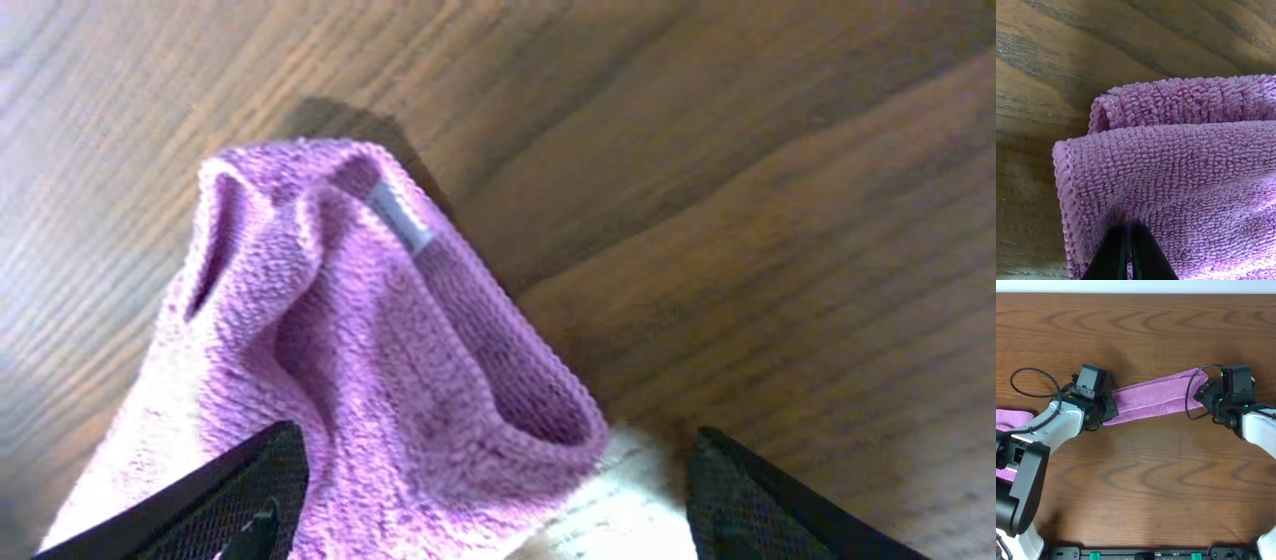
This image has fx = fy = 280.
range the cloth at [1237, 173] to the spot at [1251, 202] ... 18 mm
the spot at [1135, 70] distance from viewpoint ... 94 mm
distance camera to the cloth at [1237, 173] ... 91 mm
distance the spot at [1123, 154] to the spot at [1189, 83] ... 36 mm
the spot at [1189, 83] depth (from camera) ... 96 mm
